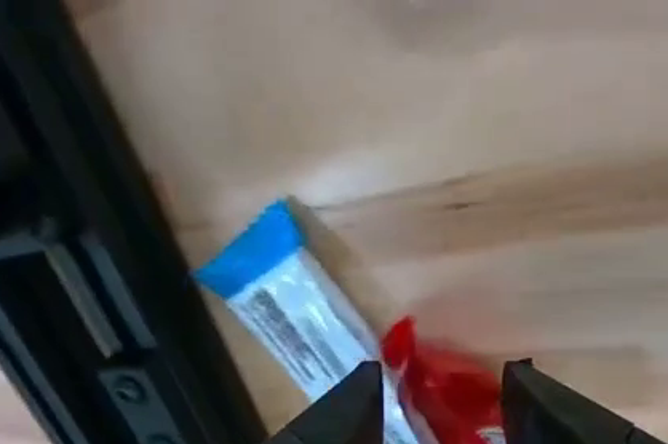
1. Would the test x < width / 2 evaluate to true for the red candy seen at (457,440)?
No
2. Measuring how far the blue-and-white candy seen at (294,326) is from the red candy seen at (457,440), with the tape's end hooked on the blue-and-white candy seen at (294,326), which way does the tape run across the photo: right or left?
Right
3. Trimming the image from the bottom edge upward, which of the red candy seen at (457,440) or the blue-and-white candy seen at (294,326) stays visible longer?
The blue-and-white candy
4. Going from the top of the image toward the bottom, which do you get to later: the red candy seen at (457,440) or the blue-and-white candy seen at (294,326)?
The red candy
